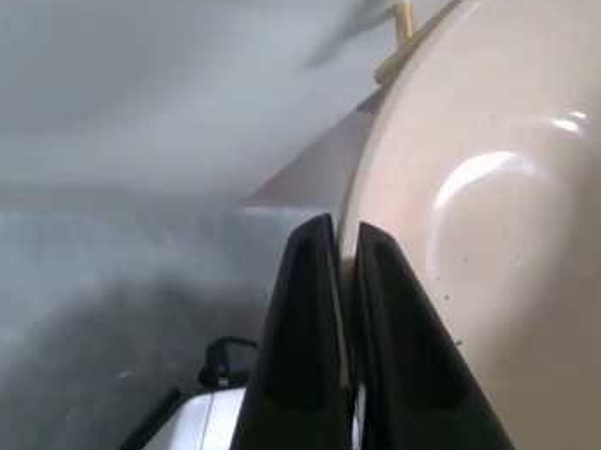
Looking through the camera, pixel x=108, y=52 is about 321 millimeters away.
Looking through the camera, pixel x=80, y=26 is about 295 millimeters away.
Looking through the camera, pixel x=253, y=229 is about 888 millimeters away.
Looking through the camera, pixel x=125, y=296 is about 778 millimeters away.
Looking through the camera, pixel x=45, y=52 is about 316 millimeters away.
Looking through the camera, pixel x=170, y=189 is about 601 millimeters away.
